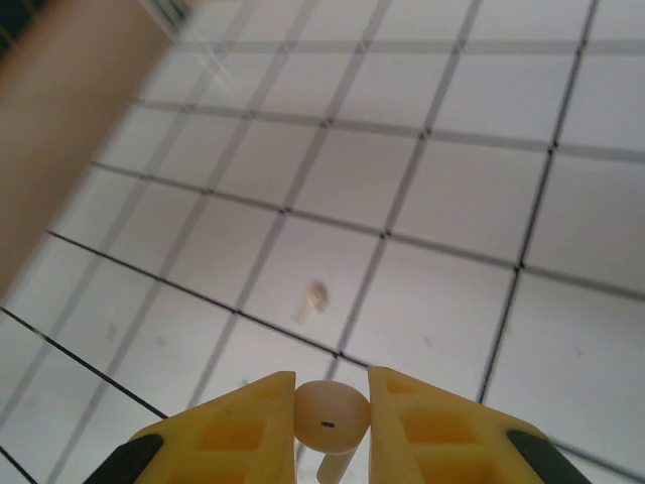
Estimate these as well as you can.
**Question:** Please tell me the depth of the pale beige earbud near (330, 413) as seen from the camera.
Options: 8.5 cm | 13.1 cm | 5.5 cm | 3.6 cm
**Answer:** 8.5 cm

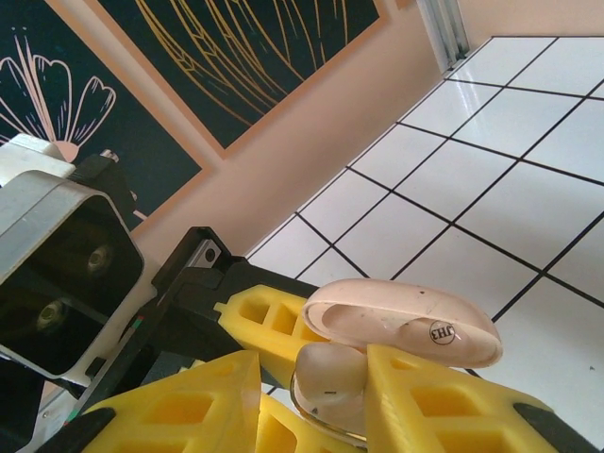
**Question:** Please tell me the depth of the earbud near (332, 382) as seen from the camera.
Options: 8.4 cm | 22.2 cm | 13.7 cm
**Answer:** 8.4 cm

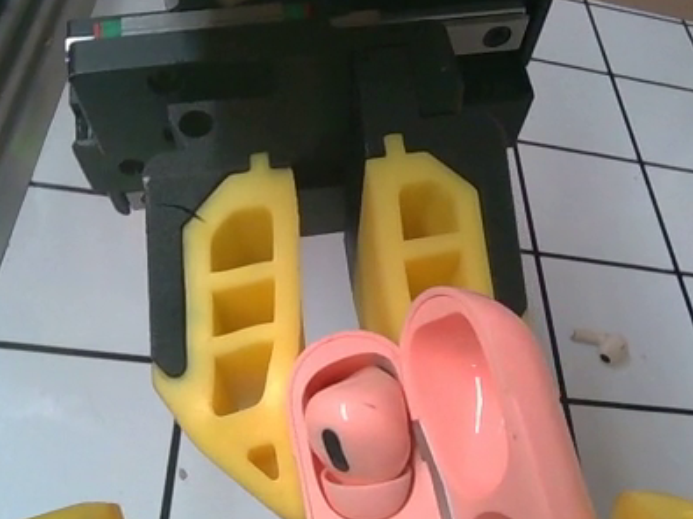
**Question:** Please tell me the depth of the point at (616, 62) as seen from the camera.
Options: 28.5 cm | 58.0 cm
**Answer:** 58.0 cm

